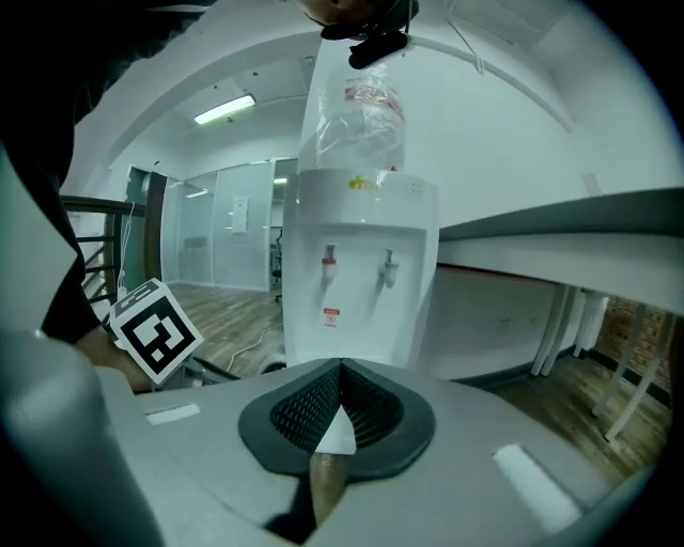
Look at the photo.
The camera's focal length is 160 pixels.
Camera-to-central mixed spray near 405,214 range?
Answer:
central mixed spray not found
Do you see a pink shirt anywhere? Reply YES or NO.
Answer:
NO
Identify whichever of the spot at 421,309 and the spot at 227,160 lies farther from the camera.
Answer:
the spot at 227,160
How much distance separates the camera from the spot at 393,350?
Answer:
13.0 inches
